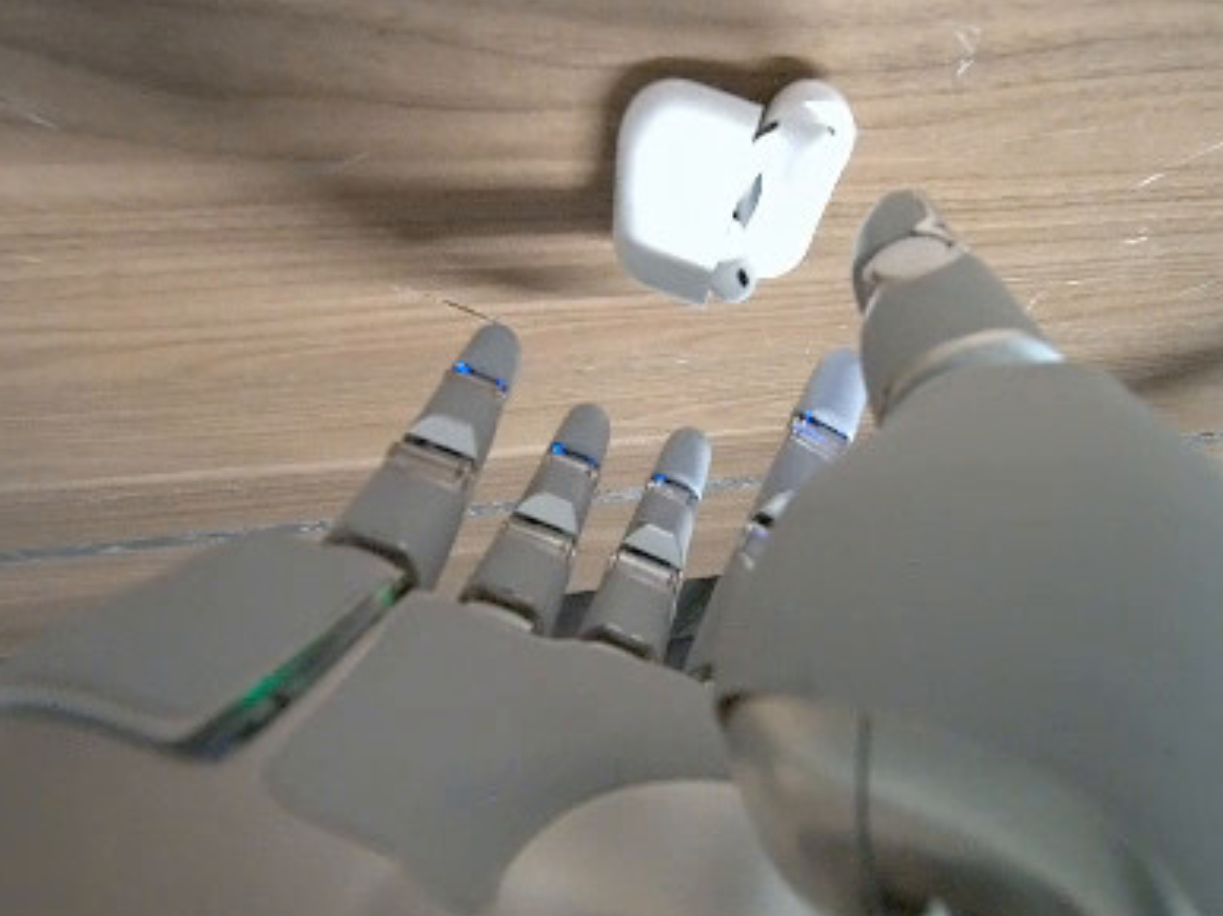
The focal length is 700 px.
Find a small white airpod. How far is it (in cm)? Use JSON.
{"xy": [728, 172], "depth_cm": 16.6}
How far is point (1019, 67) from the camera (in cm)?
17.4
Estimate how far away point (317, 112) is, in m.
0.16
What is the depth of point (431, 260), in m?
0.21
